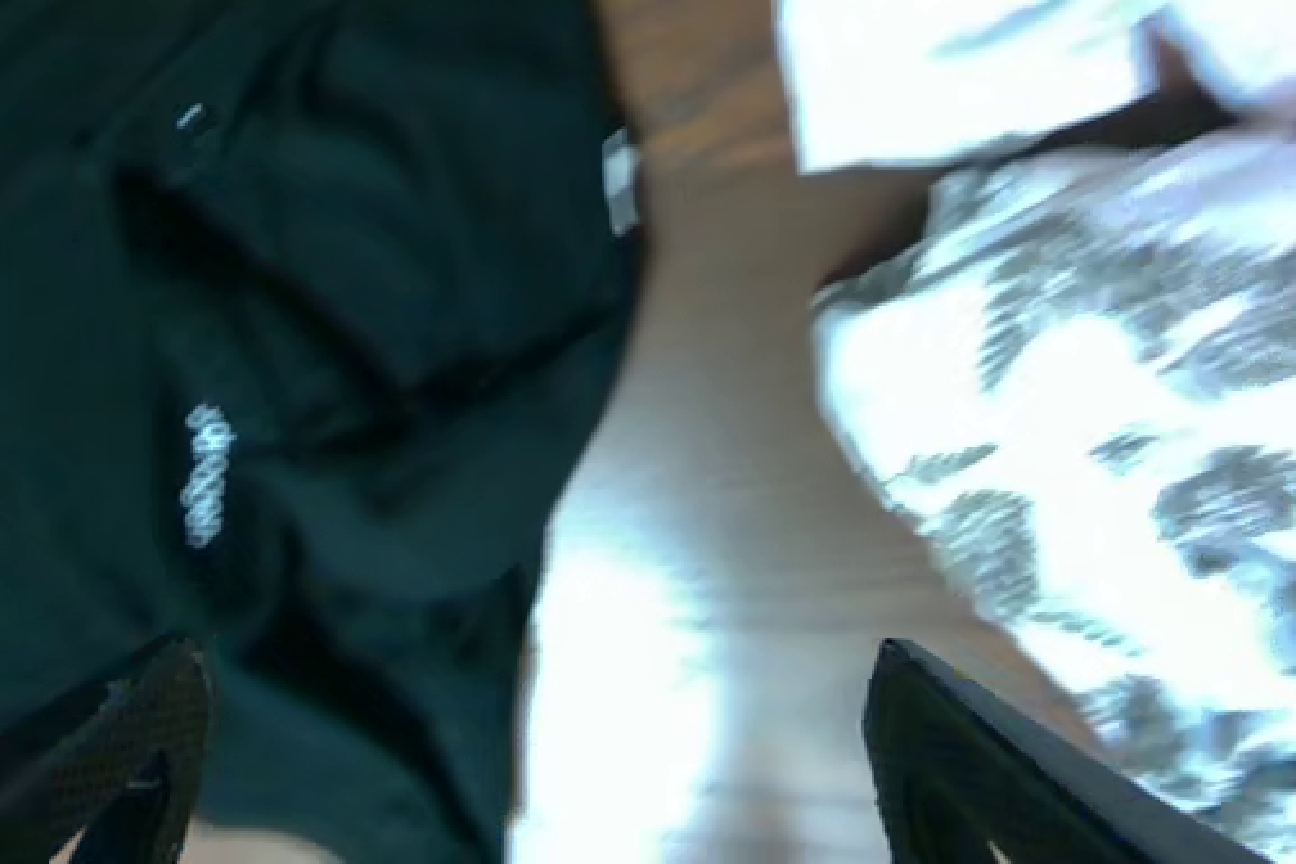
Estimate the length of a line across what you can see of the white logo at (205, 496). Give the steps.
True size: about 5.5 cm
Edges: (202, 547), (212, 408)
Apparent size = sqrt((212 - 202)^2 + (547 - 408)^2) = 139 px
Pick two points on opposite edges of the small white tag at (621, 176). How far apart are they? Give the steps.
True size: about 3.4 cm
Edges: (621, 129), (621, 235)
Apparent size = 235 - 129 = 106 px
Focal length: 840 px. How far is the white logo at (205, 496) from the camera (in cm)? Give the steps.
Depth = focal length * true size / apparent size = 840 * 5.5 / 139 = 33.2 cm
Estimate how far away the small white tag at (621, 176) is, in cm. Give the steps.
Depth = focal length * true size / apparent size = 840 * 3.4 / 106 = 26.9 cm
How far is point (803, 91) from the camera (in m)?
0.26
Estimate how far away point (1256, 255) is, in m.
0.20
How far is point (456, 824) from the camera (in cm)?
32.4
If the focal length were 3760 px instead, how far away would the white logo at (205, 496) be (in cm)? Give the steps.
Depth = focal length * true size / apparent size = 3760 * 5.5 / 139 = 148.8 cm
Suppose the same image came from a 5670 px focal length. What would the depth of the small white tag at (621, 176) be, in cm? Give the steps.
Depth = focal length * true size / apparent size = 5670 * 3.4 / 106 = 181.9 cm
